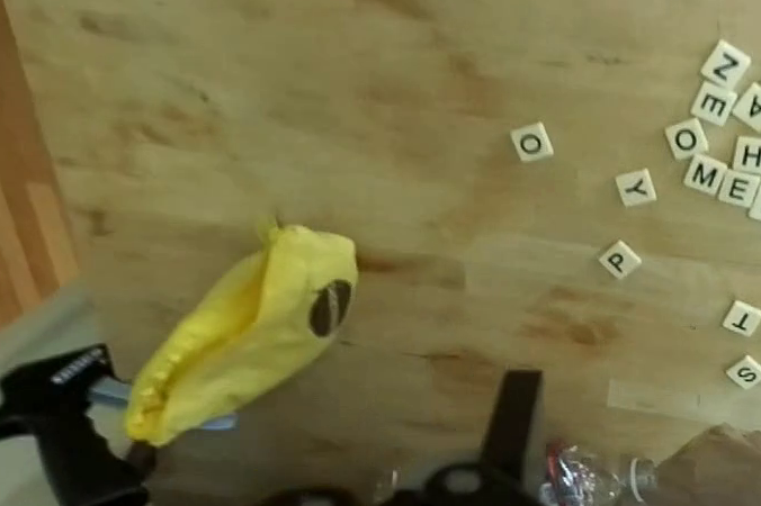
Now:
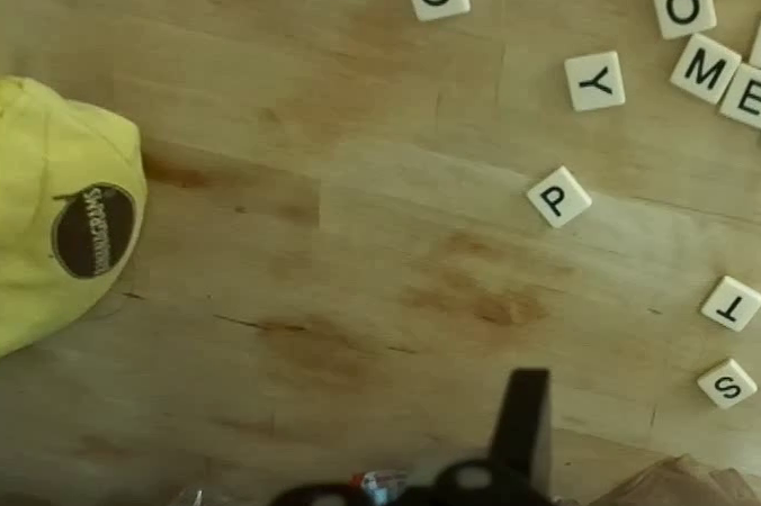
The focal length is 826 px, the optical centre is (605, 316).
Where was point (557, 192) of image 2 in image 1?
[618, 257]
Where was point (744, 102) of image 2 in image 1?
[732, 192]
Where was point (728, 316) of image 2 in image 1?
[741, 327]
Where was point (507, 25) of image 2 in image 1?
[576, 159]
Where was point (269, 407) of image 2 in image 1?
[438, 411]
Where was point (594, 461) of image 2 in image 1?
[662, 432]
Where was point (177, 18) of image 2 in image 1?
[372, 173]
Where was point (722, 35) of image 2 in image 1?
[713, 154]
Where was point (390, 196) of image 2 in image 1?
[510, 267]
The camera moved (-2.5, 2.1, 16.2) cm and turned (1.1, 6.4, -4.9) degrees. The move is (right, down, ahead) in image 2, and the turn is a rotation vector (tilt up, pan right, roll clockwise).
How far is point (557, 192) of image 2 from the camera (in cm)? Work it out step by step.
Match in image 1: (618, 257)
Lens distortion: small
Corrected for the turn = (618, 257) rotated by (-1.1, -6.4, 4.9) degrees = (530, 270)
Parallax in y = 270 - 192 = 78 px
Pixels from centre = 270 - 316 = -46 px
Depth = (focal length · move down - pixels from centre · move ahead) / parallax = (826 · 2.1 - (-46) · 16.2) / 78 = (1734.6 - (-745.2)) / 78 = 2479.8 / 78 = 31.8 cm
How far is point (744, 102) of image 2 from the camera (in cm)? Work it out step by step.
Match in image 1: (732, 192)
Lens distortion: small
Corrected for the turn = (732, 192) rotated by (-1.1, -6.4, 4.9) degrees = (648, 217)
Parallax in y = 217 - 102 = 115 px
Pixels from centre = 217 - 316 = -99 px
Depth = (focal length · move down - pixels from centre · move ahead) / parallax = (826 · 2.1 - (-99) · 16.2) / 115 = (1734.6 - (-1603.8)) / 115 = 3338.4 / 115 = 29.0 cm
